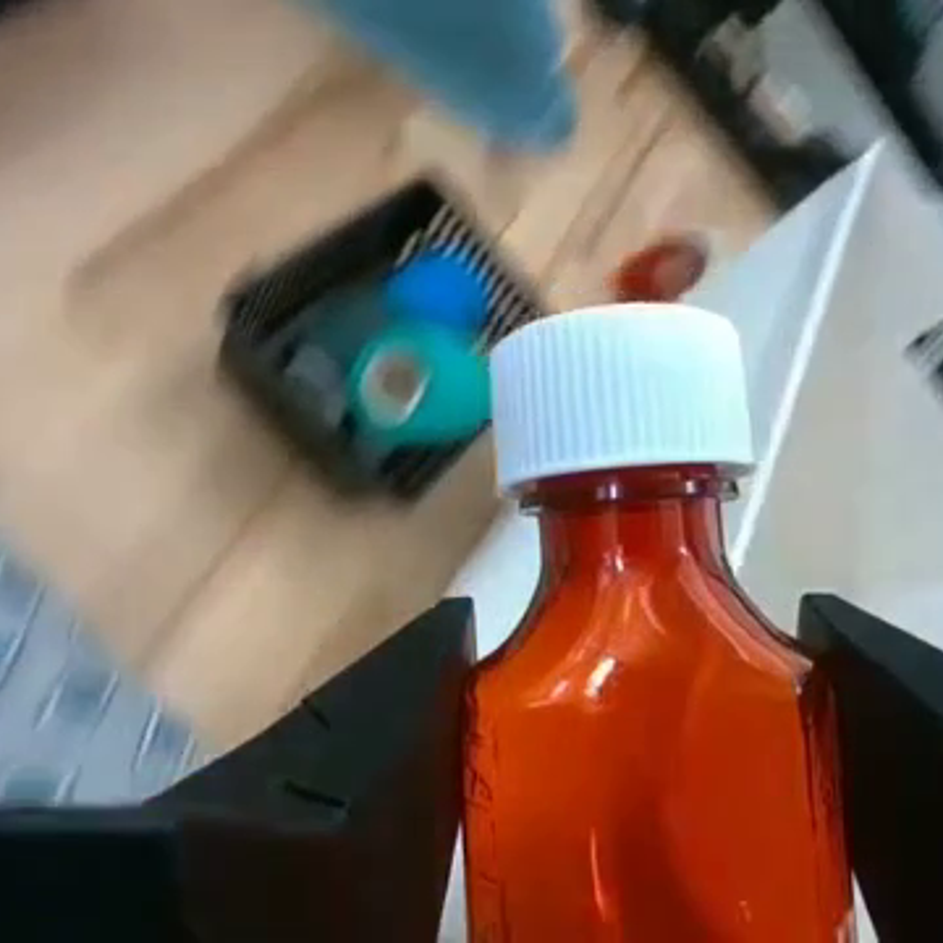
If the two vertical halves of the frame changed places, would the red bottle at [650, 705] be found to the right of the centre line?
Answer:
no
Which way should the camera pan to bring the red bottle at [650, 705] to the middle of the frame: left or right?
Answer:
right
